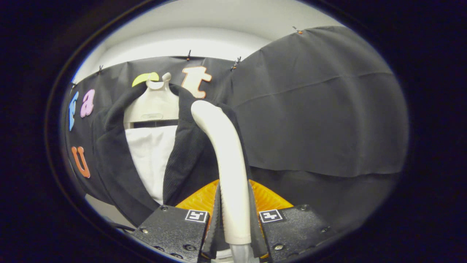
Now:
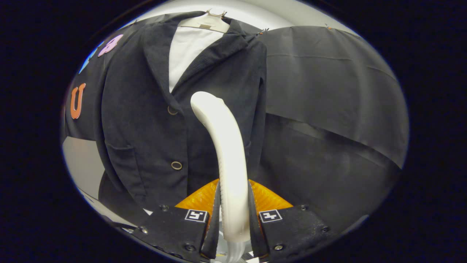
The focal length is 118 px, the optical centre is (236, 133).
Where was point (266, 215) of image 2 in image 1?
on the gripper
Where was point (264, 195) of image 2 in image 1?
on the gripper
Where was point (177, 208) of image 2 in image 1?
on the gripper
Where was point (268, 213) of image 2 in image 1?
on the gripper
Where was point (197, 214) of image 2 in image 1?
on the gripper
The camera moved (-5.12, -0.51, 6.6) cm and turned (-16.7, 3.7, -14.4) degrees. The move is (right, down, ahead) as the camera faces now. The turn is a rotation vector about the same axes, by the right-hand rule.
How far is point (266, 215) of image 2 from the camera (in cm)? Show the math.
Same point in image 1: it moves with the camera, so can't triangulate
Depth by eye ≈ 6.2 cm
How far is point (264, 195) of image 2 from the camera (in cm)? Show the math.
Same point in image 1: it moves with the camera, so can't triangulate
Depth by eye ≈ 9.9 cm
